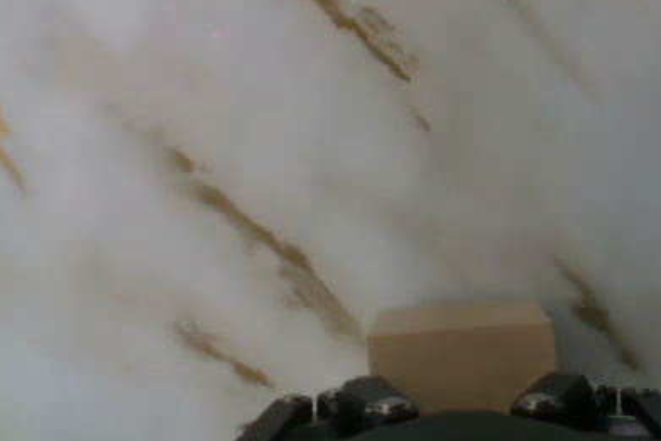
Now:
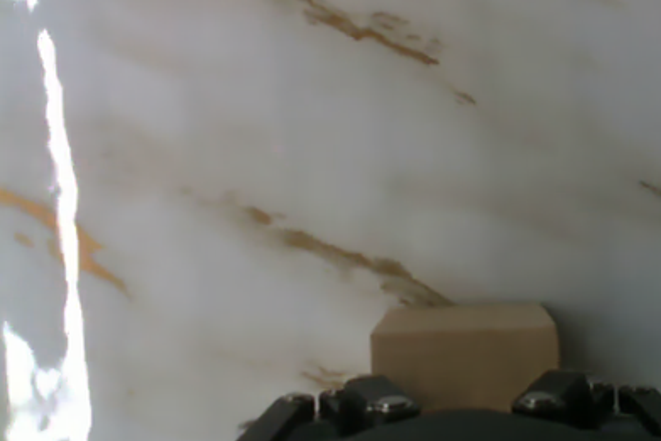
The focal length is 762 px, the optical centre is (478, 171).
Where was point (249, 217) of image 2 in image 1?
[171, 158]
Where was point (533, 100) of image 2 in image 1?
[484, 148]
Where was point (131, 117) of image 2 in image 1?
[81, 14]
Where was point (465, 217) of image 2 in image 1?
[383, 233]
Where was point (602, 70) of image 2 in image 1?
[557, 144]
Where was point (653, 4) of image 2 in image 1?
[623, 102]
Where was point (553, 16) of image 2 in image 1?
[531, 77]
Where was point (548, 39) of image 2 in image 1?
[519, 97]
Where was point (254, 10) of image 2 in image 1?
out of view
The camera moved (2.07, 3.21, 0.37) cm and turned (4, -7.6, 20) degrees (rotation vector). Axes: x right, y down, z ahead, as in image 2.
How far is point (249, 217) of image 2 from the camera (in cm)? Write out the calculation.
Same point in image 1: (171, 158)
Lens distortion: small
Without the rotation = (171, 158) rotated by (-4, 7.6, -20) degrees = (302, 295)
Shift in y = 295 - 217 = 78 px
Pixels from centre = 295 - 171 = 124 px
Depth = (focal length · move down - pixels from centre · move ahead) / shift = (762 · 3.21 - 124 · 0.37) / 78 = (2446.02 - 45.88) / 78 = 2400.14 / 78 = 30.8 cm
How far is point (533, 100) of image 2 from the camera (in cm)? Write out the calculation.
Same point in image 1: (484, 148)
Lens distortion: small
Without the rotation = (484, 148) rotated by (-4, 7.6, -20) degrees = (585, 182)
Shift in y = 182 - 100 = 82 px
Pixels from centre = 182 - 171 = 11 px
Depth = (focal length · move down - pixels from centre · move ahead) / shift = (762 · 3.21 - 11 · 0.37) / 82 = (2446.02 - 4.07) / 82 = 2441.95 / 82 = 29.8 cm
